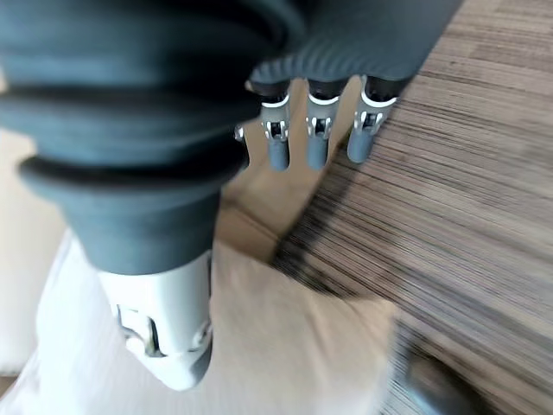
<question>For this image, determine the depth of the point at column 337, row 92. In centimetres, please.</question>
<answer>It's 12.5 cm away.</answer>
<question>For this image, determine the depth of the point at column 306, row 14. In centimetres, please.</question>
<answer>It's 5.4 cm away.</answer>
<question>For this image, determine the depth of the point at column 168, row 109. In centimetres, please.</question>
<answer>It's 4.4 cm away.</answer>
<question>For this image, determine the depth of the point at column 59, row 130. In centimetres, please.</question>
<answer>It's 4.7 cm away.</answer>
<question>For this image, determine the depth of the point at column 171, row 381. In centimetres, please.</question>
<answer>It's 7.0 cm away.</answer>
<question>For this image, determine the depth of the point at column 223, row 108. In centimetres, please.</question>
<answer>It's 5.3 cm away.</answer>
